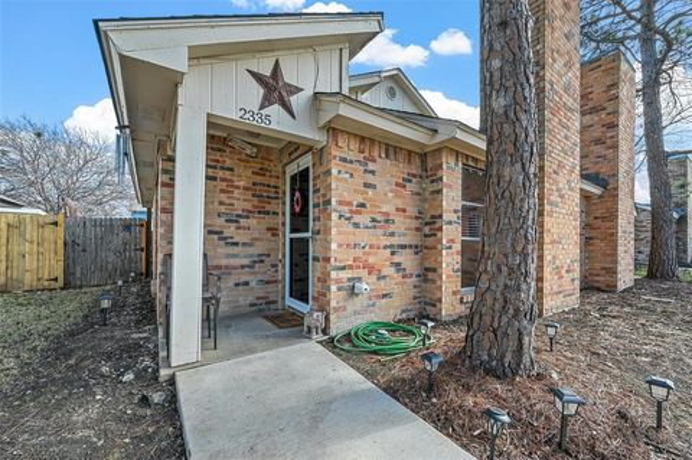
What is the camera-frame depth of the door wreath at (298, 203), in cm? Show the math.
Edges: (298, 188), (297, 214)
True size across the line of sight: about 38.1 cm
Apparent size = sqrt((298 - 297)^2 + (214 - 188)^2) = 26 px
Focal length: about 310 px
Distance = focal length * true size / apparent size = 310 * 38.1 / 26 = 454.3 cm
